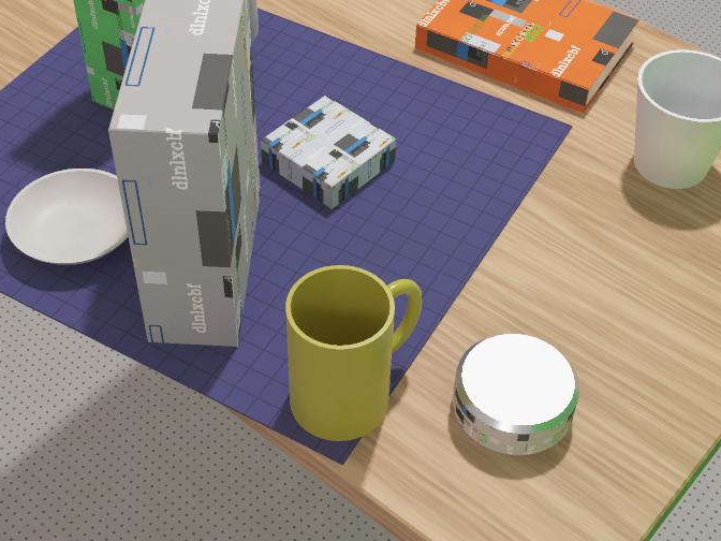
Figure out whether the can at (515,394) or the spot at pixel (487,247) is nearer the camera. Answer in JSON.
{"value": "can at (515,394)"}
Report the depth value at the box at (328,151). Use mm. Answer in JSON.
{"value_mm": 960}
The bowl at (68,217) to the can at (515,394), how far (mm)? Answer in JSON.
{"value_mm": 386}
